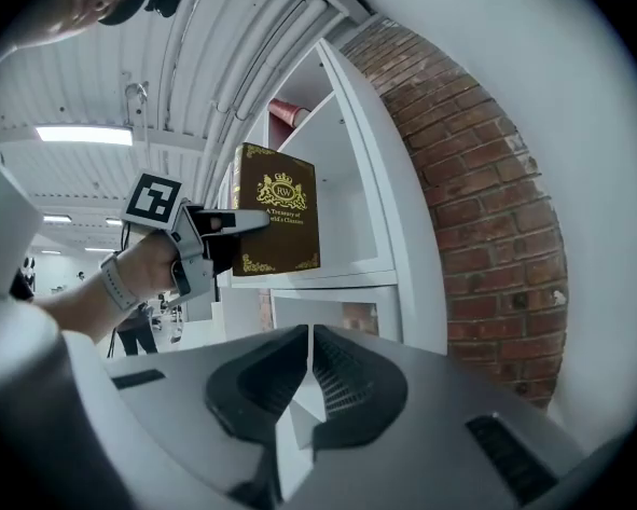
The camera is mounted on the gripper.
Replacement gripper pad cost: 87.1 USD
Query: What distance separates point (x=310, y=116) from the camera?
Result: 262 millimetres
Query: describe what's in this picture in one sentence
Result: A wrist-camera view shows a person's arm with a marker-tagged gripper holding a brown and gold book beside white shelving, with a brick wall to the right and another gripper's dark jaws in the foreground.
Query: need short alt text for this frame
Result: A hand-worn gripper holds a decorated book in front of a white shelf unit.
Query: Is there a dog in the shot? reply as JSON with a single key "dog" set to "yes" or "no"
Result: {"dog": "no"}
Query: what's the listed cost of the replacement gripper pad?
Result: The replacement gripper pad costs 87.1 USD.
